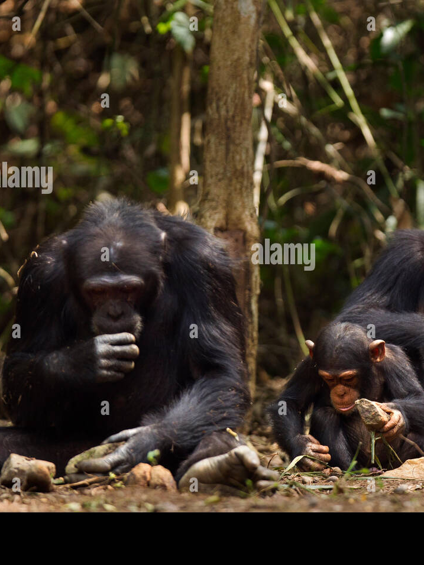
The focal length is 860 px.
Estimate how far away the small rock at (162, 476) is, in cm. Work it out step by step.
Edges: (148, 482), (176, 482)
Physical size ≈ 16.1 cm
Size in the image = 176 − 148 = 28 px
Depth = focal length × physical size ÷ size in the image = 860 × 16.1 ÷ 28 = 494.5 cm
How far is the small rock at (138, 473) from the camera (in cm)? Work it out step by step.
Edges: (124, 477), (150, 477)
Physical size ≈ 15.8 cm
Size in the image = 150 − 124 = 26 px
Depth = focal length × physical size ÷ size in the image = 860 × 15.8 ÷ 26 = 522.6 cm
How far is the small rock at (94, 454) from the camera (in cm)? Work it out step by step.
Edges: (66, 474), (121, 442)
Physical size ≈ 40.8 cm
Size in the image = √((121 − 66)² + (474 − 442)²) = 64 px
Depth = focal length × physical size ÷ size in the image = 860 × 40.8 ÷ 64 = 548.2 cm
